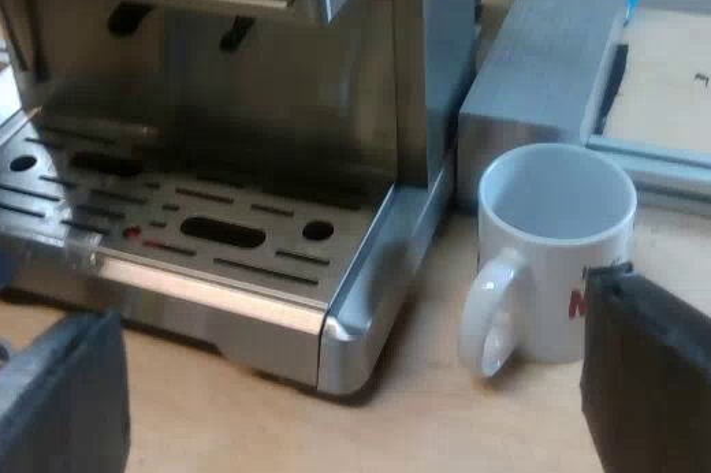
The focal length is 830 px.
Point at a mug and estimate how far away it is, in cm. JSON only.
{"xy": [555, 203], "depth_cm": 48.8}
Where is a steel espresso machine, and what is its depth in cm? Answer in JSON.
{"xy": [233, 2], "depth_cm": 35.0}
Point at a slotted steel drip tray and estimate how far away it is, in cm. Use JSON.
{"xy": [66, 186], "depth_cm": 54.9}
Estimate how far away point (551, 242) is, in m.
0.420
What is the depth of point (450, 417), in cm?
45.5
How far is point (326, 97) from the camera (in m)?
0.512
